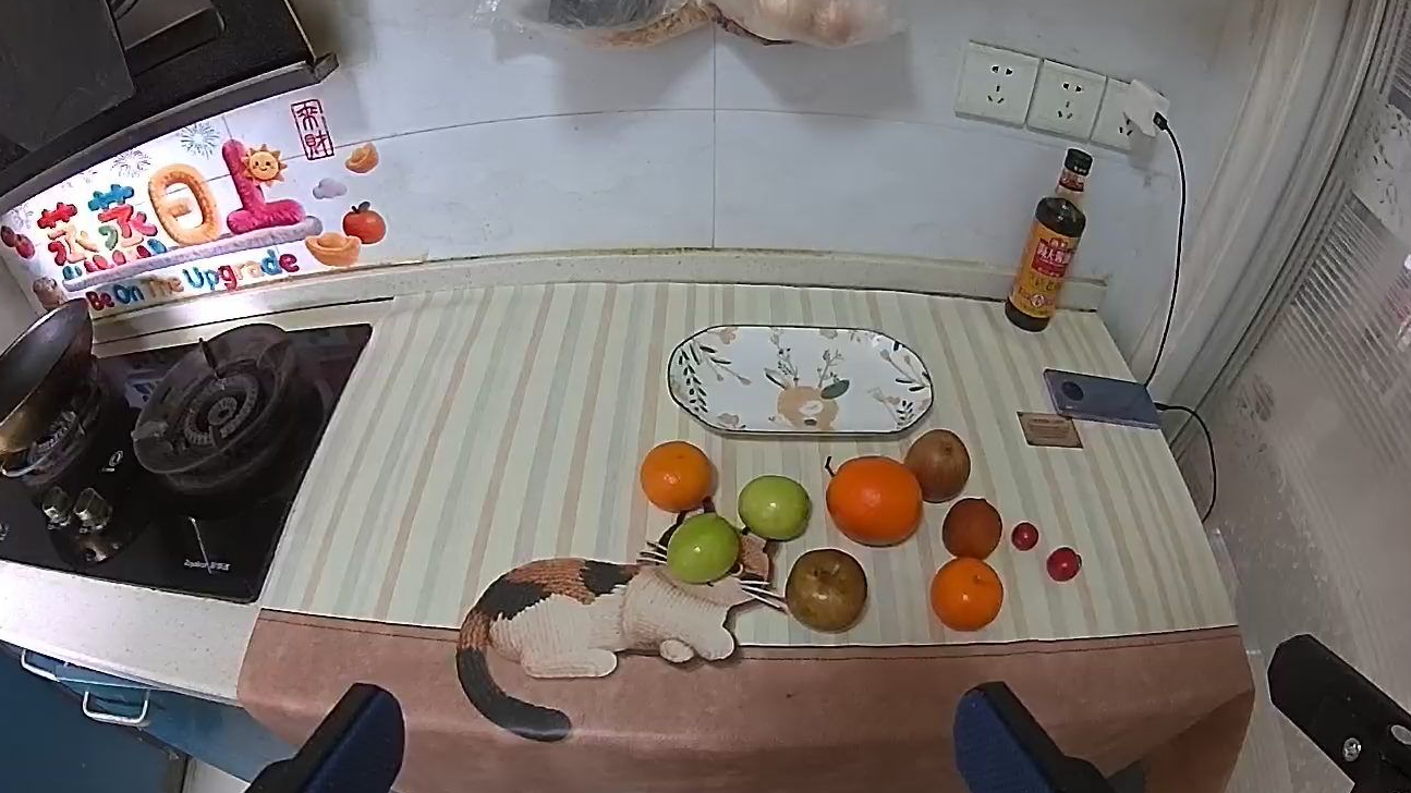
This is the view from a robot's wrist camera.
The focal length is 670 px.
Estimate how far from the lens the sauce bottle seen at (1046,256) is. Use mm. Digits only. 661
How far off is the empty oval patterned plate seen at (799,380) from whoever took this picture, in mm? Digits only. 683
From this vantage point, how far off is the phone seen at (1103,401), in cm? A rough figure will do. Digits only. 67
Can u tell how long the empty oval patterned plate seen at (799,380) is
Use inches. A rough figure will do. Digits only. 11
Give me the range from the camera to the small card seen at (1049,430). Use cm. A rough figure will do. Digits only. 65
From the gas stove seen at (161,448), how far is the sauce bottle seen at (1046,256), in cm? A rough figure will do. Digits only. 107
